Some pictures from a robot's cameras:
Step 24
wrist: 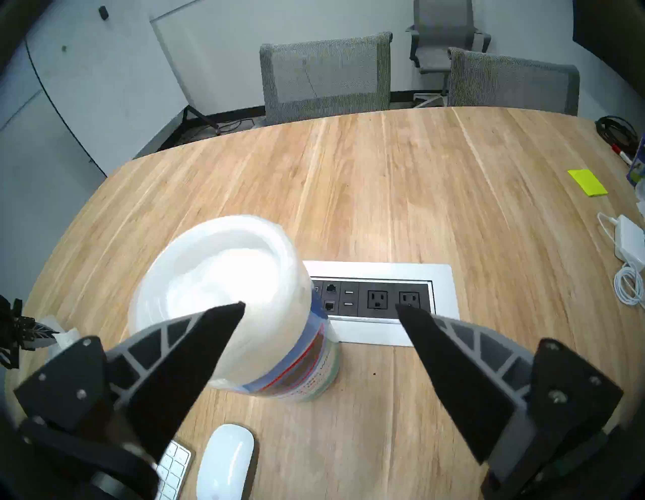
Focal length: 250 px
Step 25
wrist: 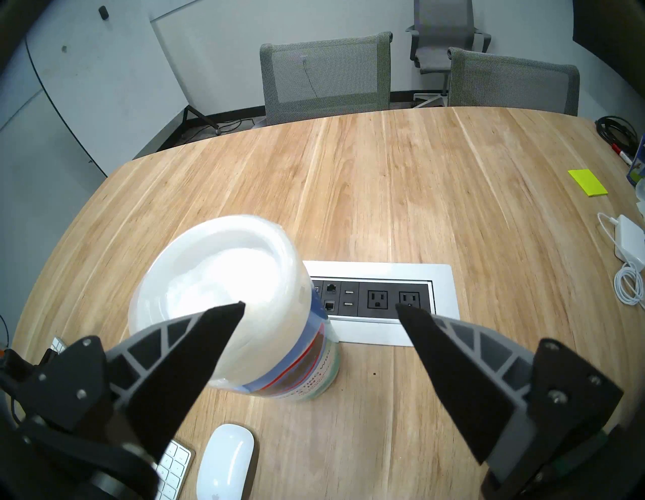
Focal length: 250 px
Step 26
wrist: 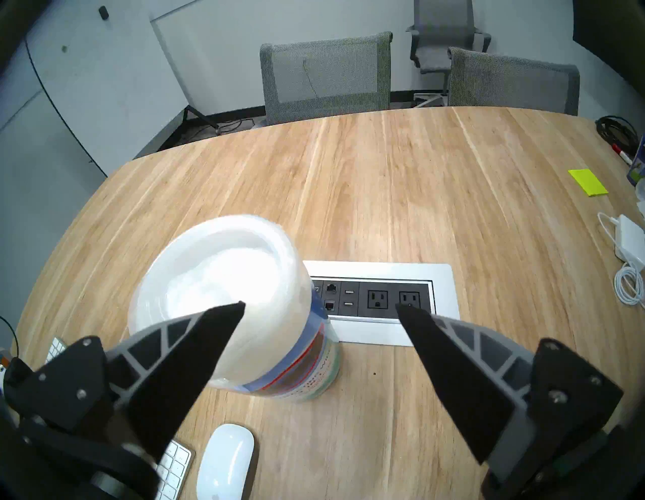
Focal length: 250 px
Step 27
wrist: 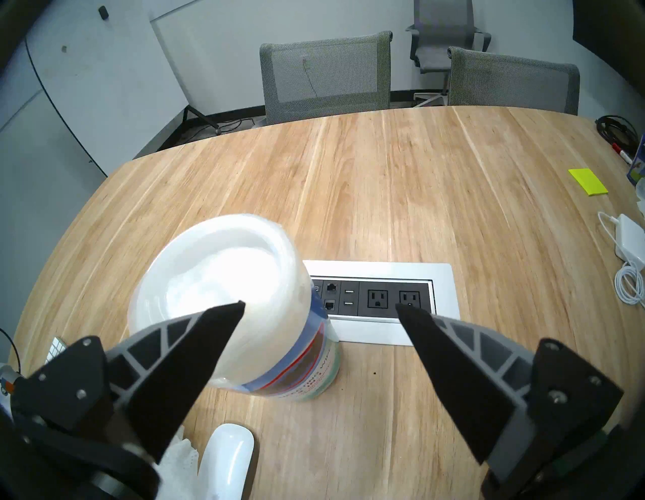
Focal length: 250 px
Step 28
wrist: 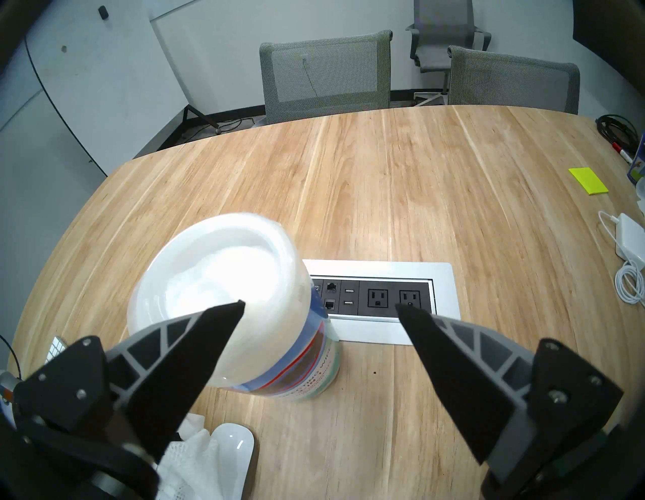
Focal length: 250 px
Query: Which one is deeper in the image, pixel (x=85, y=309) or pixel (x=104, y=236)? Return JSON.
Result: {"result": "pixel (x=104, y=236)"}
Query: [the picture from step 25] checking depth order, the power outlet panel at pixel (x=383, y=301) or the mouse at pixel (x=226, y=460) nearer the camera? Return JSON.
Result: {"result": "mouse"}
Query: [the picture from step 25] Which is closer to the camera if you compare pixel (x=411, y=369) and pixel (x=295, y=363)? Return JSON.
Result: {"result": "pixel (x=295, y=363)"}
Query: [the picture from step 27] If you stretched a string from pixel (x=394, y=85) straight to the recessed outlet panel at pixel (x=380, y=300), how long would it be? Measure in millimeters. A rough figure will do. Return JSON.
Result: {"result_mm": 2328}
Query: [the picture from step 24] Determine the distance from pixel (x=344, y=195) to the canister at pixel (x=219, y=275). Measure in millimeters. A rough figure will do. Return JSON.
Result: {"result_mm": 370}
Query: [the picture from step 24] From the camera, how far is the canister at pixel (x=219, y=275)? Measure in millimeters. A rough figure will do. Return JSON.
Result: {"result_mm": 136}
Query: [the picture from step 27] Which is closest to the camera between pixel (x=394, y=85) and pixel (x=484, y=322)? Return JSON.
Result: {"result": "pixel (x=484, y=322)"}
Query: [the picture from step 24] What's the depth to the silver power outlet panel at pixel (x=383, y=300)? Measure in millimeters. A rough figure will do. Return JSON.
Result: {"result_mm": 331}
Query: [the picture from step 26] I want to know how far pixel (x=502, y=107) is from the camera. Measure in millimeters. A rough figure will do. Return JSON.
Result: {"result_mm": 589}
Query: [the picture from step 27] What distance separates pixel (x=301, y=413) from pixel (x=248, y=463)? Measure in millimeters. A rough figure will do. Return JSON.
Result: {"result_mm": 79}
